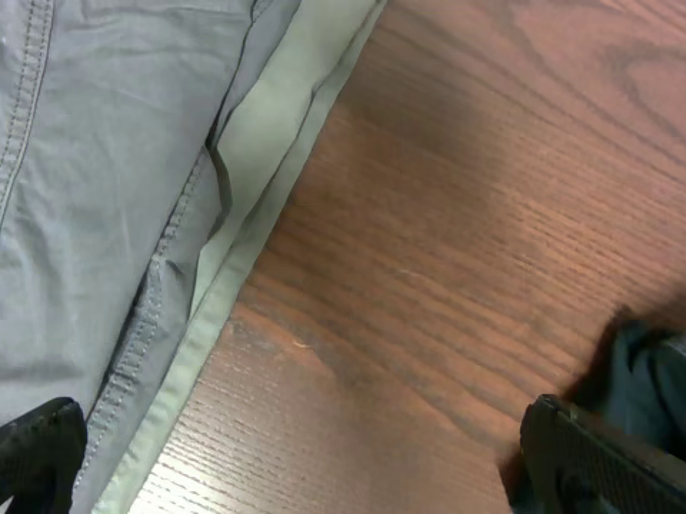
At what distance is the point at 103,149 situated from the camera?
8.37 inches

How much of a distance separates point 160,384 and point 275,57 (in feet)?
0.589

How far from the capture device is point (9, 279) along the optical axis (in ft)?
0.655

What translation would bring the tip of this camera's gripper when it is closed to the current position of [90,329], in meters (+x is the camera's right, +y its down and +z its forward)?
(-0.105, -0.001, 0.105)

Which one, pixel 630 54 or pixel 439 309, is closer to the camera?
pixel 439 309

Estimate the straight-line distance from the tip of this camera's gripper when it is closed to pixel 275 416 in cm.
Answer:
15.3

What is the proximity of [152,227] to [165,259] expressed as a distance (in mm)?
16

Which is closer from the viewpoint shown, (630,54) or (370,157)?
(370,157)

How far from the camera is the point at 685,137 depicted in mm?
308

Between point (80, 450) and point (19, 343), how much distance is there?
0.463 feet

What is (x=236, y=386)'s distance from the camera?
0.775 ft

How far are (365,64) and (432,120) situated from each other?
0.052 m

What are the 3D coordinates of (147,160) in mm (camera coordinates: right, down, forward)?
(-93, -46, 214)

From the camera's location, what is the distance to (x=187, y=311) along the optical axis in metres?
0.221

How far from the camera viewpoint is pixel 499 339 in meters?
0.266

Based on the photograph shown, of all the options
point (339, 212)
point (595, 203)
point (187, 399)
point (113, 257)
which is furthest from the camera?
point (595, 203)

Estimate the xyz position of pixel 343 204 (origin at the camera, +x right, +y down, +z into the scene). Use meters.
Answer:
(0.000, -0.029, 0.261)

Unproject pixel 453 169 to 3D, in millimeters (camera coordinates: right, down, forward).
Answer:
(64, -51, 277)

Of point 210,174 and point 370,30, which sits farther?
point 370,30

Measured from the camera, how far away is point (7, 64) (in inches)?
8.34

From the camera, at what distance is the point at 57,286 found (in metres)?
0.201

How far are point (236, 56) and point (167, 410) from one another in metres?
0.181

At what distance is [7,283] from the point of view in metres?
0.200

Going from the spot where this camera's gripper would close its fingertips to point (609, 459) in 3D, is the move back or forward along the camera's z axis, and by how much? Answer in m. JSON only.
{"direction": "back", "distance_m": 0.021}

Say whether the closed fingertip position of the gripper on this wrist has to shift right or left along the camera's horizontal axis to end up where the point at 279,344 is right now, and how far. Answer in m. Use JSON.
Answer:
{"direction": "left", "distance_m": 0.025}

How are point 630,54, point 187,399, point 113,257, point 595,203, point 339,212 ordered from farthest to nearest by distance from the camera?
point 630,54 → point 595,203 → point 339,212 → point 187,399 → point 113,257

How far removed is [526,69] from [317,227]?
0.548 feet
